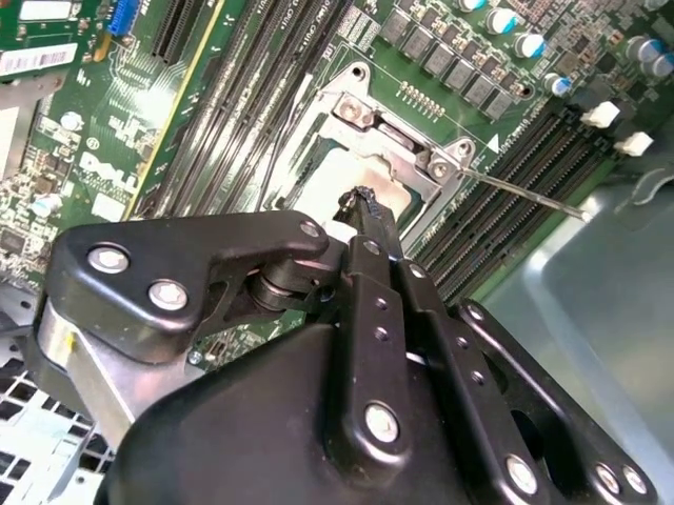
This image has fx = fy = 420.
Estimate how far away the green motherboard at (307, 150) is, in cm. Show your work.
Physical size ≈ 26.1 cm
Edges: (22, 150), (632, 150)
Size in the image = 632 - 22 = 610 px
Depth = focal length · physical size / size in the image = 420 · 26.1 / 610 = 18.0 cm
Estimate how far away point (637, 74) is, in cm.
16.7
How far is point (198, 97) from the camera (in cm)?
16.3
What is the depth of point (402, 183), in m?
0.185
